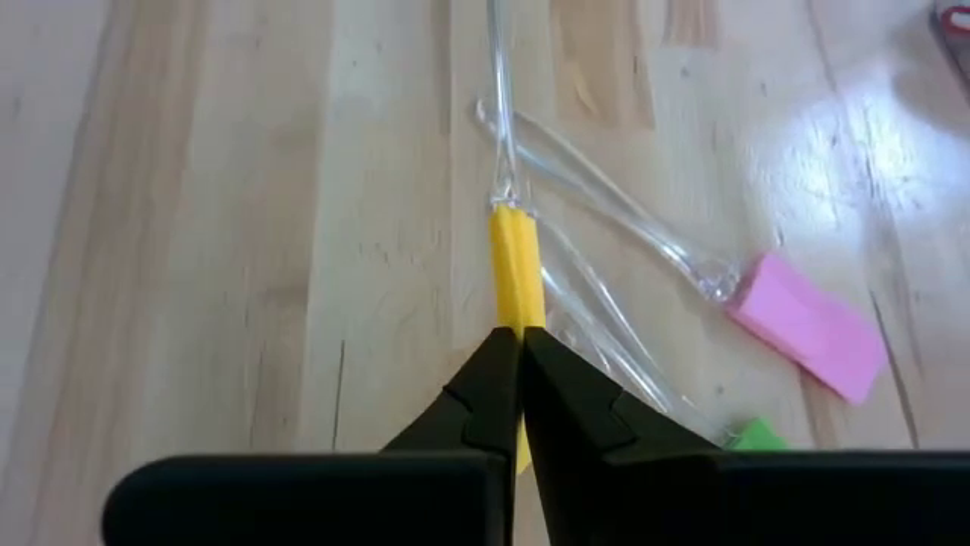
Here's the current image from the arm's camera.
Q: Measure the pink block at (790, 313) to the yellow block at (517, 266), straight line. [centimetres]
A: That's roughly 12.7 centimetres.
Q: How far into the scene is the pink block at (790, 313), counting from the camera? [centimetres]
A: Depth: 18.5 centimetres.
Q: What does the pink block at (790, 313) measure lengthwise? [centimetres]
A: Probably 6.1 centimetres.
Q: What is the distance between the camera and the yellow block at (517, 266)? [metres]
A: Maybe 0.121 metres.
